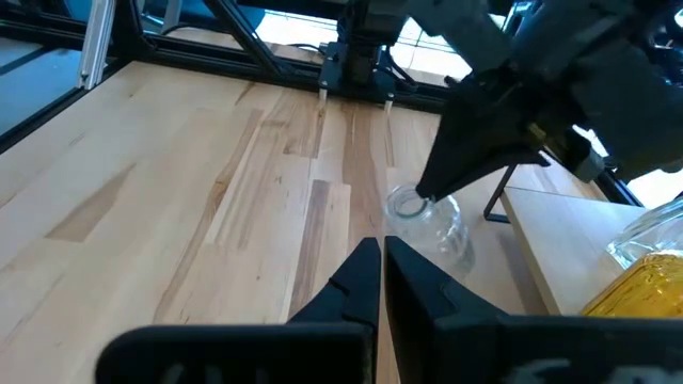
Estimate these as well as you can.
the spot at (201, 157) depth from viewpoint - 39.8 cm
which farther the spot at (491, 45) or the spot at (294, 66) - the spot at (294, 66)
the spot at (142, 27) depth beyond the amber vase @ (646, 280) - 31.0 cm
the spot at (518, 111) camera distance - 20.0 cm
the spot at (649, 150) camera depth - 15.8 cm
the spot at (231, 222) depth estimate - 33.6 cm
